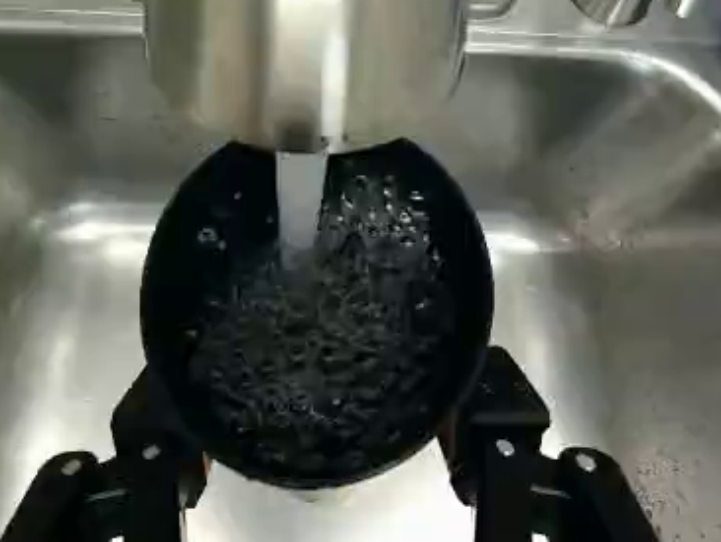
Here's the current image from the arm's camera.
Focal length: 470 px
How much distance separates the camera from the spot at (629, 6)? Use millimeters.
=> It's about 301 mm away.
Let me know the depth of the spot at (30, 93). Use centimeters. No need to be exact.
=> Roughly 30 cm.
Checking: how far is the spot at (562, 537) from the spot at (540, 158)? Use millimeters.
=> Somewhere around 322 mm.
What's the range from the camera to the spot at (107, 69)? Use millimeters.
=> The spot at (107, 69) sits about 290 mm away.
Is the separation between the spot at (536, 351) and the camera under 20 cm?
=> No.
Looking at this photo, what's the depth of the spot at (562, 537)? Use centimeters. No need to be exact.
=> Maybe 12 cm.
